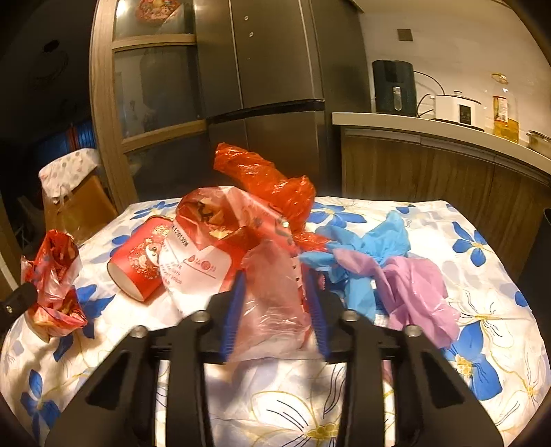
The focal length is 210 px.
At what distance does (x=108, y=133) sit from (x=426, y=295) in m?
1.186

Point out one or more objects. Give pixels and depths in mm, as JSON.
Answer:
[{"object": "cup", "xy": [141, 261], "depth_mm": 162}, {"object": "counter", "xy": [430, 127], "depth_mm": 498}]

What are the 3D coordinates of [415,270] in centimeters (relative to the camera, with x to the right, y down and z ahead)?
(9.4, 3.0, 11.8)

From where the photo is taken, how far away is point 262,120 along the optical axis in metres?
0.802

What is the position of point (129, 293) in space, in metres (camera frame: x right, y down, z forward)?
(-0.146, 0.069, 0.171)

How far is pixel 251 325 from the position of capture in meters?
0.107

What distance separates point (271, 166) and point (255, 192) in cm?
3.6

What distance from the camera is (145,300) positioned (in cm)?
17.6

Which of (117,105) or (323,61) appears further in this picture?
(117,105)

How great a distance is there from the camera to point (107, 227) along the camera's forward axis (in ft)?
1.145

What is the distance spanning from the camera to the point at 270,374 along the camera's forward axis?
0.376 ft

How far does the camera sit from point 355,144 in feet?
2.393

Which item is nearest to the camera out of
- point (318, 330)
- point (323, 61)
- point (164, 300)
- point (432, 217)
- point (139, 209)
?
point (318, 330)

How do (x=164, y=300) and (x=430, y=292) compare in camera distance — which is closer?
(x=430, y=292)

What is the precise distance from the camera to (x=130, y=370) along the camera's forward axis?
0.142ft

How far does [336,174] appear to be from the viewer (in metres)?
0.831

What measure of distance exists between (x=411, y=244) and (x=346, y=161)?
24.93 inches

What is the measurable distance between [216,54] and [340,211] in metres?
1.024
